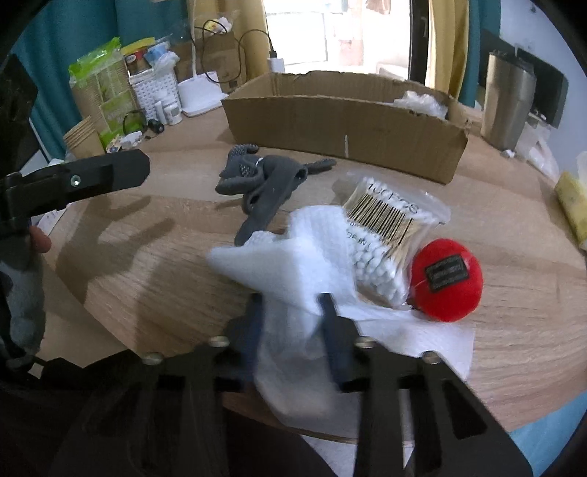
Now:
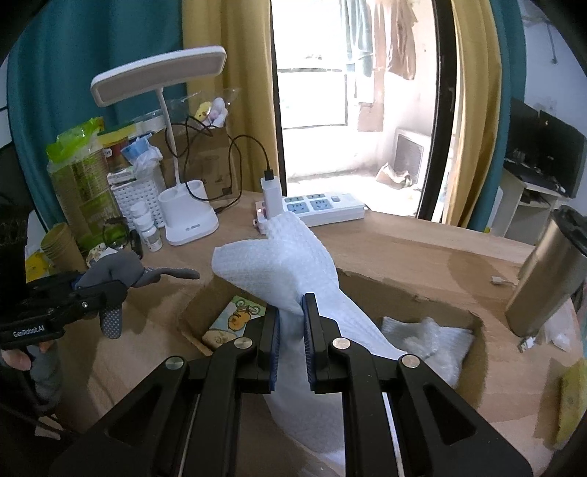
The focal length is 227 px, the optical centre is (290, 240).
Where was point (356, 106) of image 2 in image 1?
[336, 44]
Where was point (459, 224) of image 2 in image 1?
hidden
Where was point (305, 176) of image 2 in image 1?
hidden
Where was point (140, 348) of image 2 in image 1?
[171, 166]
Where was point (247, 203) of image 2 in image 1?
hidden
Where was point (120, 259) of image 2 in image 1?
moved
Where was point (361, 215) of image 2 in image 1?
hidden
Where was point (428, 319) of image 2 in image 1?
[407, 92]
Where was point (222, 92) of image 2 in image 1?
[224, 14]
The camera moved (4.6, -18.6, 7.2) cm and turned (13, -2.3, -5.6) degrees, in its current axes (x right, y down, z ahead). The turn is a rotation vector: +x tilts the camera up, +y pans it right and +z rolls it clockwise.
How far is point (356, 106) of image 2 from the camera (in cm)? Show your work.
In image 1: (336, 44)
Lens distortion: too large to triangulate
Estimated depth ~ 194.4 cm
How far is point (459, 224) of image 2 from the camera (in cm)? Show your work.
In image 1: hidden, so can't triangulate
Estimated depth ~ 78.5 cm
